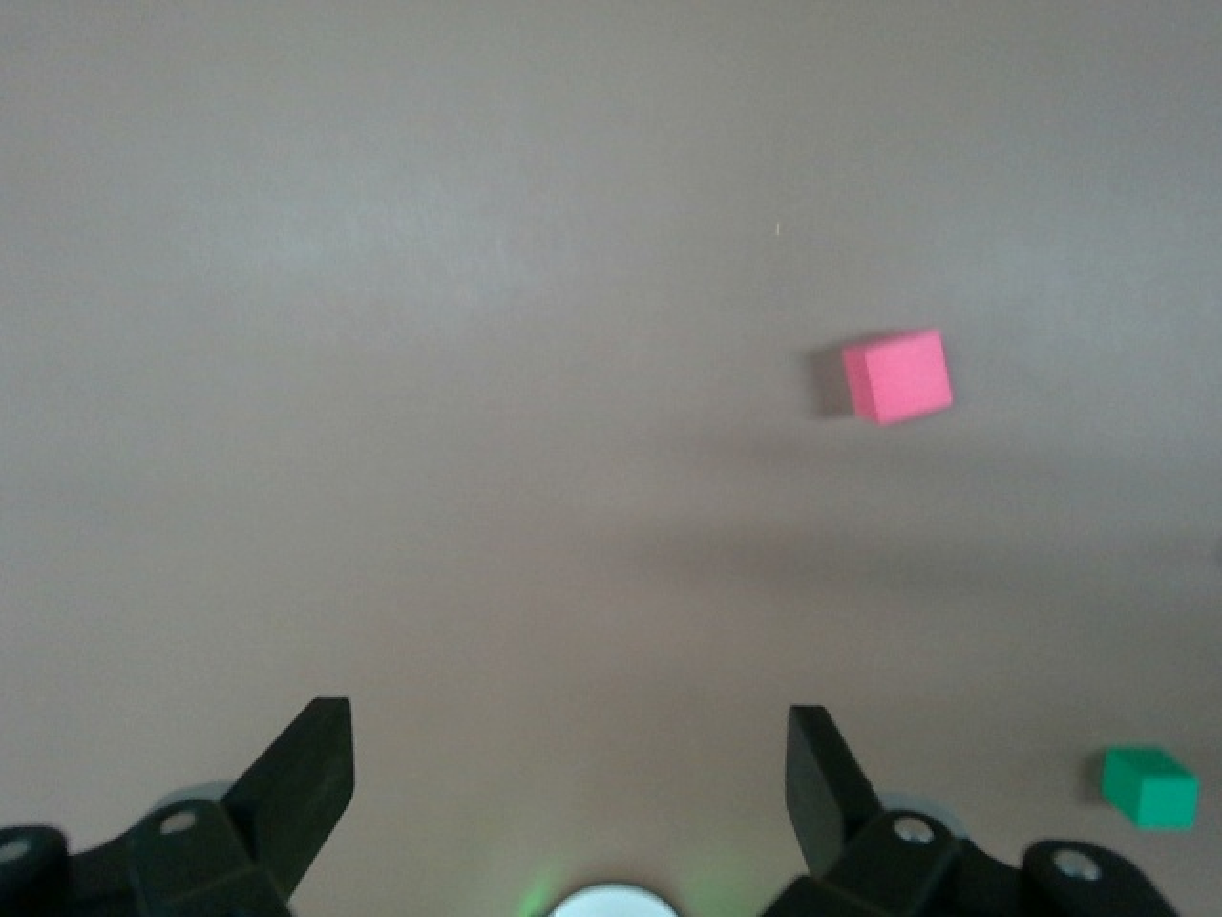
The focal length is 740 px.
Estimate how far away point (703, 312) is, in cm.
62.3
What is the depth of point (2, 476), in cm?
65.5
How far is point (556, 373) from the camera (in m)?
0.634
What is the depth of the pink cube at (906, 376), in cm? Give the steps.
Actual span ~ 7.2 cm
Opposite edges: (851, 388), (946, 368)
Apparent span = sqrt((946 - 851)**2 + (388 - 368)**2) = 97 px
Depth = focal length * actual span / apparent span = 740 * 7.2 / 97 = 54.9 cm
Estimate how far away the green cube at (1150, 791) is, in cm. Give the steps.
Actual span ~ 7.1 cm
Opposite edges: (1150, 747), (1150, 828)
Apparent span = 828 - 747 = 81 px
Depth = focal length * actual span / apparent span = 740 * 7.1 / 81 = 64.9 cm
